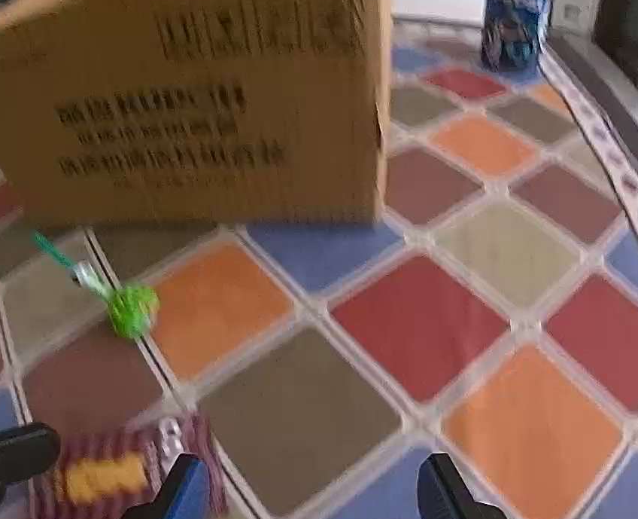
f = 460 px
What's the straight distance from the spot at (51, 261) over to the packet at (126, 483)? 6.6 inches
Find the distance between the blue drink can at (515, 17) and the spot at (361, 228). 11.4 inches
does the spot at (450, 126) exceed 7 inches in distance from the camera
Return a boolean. true
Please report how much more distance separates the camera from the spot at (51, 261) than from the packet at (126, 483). 4.2 inches
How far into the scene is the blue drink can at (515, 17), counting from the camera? 14.5 inches
